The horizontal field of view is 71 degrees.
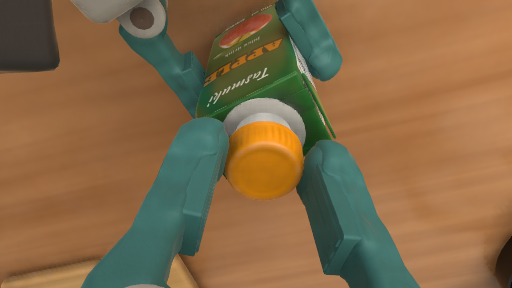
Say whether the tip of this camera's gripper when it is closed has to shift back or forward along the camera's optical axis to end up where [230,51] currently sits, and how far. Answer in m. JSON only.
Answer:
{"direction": "forward", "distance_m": 0.050}

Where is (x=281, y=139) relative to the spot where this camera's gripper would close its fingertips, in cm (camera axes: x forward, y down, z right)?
(-1.1, -0.6, 0.5)

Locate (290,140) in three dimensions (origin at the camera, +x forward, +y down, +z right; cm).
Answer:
(11.4, -0.1, 1.1)

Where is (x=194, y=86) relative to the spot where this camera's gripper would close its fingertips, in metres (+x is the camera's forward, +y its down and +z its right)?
(0.046, -0.032, -0.032)

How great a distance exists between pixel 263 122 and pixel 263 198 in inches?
1.04

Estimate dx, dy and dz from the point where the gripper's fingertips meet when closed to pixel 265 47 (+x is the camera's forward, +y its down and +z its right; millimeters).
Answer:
(31, -46, 1)

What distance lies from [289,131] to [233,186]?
0.03m

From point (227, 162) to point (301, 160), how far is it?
24 mm

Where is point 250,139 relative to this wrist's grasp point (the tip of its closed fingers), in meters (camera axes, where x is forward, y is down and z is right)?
(-0.012, -0.006, -0.004)

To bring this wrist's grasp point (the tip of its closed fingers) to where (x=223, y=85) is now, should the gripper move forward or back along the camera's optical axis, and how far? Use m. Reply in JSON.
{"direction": "forward", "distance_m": 0.020}

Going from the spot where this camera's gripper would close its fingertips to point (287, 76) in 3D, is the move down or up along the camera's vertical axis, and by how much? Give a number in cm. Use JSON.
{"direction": "up", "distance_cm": 2.8}

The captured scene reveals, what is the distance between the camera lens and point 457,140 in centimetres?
26.7

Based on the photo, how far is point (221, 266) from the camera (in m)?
0.35

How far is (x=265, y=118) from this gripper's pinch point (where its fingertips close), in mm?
14

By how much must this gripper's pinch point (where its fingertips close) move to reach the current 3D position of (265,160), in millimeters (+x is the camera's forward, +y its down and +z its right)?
(-9, 0, 0)

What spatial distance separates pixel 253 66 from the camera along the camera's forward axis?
143 millimetres

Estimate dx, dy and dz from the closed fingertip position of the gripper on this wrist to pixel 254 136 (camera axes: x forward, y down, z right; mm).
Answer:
(-11, -7, -3)

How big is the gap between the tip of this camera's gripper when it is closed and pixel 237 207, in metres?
0.19

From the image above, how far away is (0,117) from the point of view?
253 millimetres

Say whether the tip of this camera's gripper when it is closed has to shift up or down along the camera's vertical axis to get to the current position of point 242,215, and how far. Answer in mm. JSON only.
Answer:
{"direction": "down", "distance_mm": 57}
